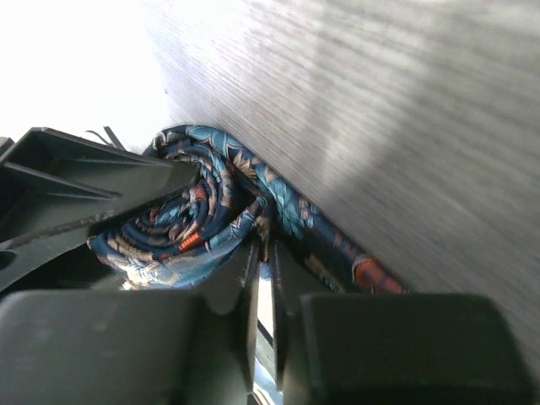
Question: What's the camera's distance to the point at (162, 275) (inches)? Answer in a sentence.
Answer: From the viewpoint of this photo, the point at (162, 275) is 5.0 inches away.

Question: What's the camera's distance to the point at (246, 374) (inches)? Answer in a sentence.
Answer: From the viewpoint of this photo, the point at (246, 374) is 2.6 inches away.

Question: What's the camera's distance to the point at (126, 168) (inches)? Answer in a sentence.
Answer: From the viewpoint of this photo, the point at (126, 168) is 5.9 inches away.

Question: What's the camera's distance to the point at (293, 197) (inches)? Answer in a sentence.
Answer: From the viewpoint of this photo, the point at (293, 197) is 4.6 inches away.

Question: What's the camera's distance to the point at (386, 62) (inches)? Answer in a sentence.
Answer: From the viewpoint of this photo, the point at (386, 62) is 2.4 inches away.

